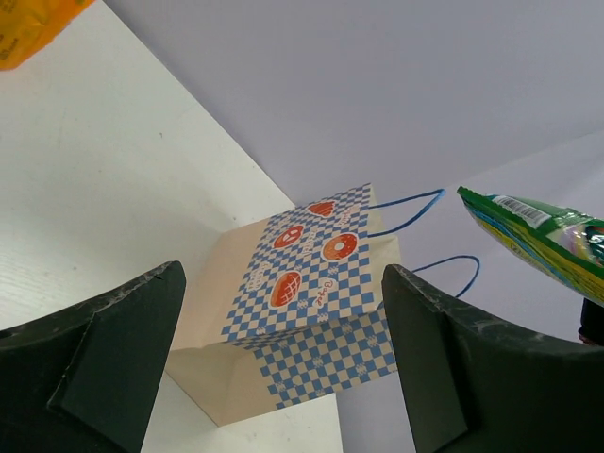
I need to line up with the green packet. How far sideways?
Right by 181 mm
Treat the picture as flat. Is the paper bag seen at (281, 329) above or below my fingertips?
Below
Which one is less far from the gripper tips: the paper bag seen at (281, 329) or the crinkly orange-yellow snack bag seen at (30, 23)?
The paper bag
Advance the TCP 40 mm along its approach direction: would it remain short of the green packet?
Yes
